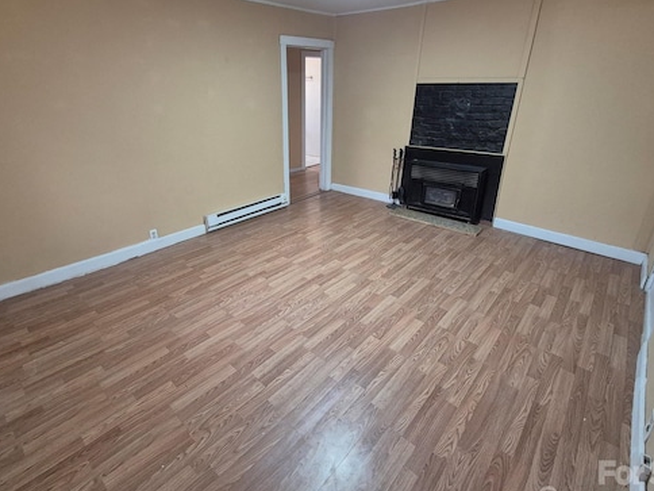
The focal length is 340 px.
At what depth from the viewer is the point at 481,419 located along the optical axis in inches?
69.6

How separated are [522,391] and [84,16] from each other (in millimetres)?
3719

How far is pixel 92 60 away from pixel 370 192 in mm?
3475

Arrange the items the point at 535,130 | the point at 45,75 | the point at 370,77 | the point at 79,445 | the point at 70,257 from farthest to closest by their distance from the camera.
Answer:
the point at 370,77 > the point at 535,130 > the point at 70,257 > the point at 45,75 > the point at 79,445

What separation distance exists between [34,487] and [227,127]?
3.03 metres

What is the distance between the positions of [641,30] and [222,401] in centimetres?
397

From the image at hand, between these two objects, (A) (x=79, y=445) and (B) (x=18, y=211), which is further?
(B) (x=18, y=211)

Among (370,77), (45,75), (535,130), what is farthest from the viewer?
(370,77)

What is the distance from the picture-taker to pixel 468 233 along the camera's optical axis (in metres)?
3.73

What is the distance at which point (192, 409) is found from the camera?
1730 mm

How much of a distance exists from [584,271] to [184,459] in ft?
10.8

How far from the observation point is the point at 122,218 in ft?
9.41

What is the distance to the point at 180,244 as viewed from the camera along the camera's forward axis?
3339mm

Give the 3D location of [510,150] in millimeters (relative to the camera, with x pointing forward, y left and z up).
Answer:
(3537, -1881, 1003)

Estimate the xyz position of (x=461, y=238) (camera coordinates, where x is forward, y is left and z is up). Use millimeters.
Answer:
(3624, -1388, 96)

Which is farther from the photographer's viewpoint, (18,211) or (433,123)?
(433,123)

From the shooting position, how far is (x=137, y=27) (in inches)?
97.3

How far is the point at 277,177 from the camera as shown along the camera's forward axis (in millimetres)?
4186

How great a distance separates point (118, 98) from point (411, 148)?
10.4ft

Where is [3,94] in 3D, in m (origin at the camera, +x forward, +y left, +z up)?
(2.01, 2.16, 1.01)

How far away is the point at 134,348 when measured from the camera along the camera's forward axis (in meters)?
2.06

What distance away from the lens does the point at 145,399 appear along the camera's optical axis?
1758mm

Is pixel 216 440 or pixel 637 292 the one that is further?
pixel 637 292
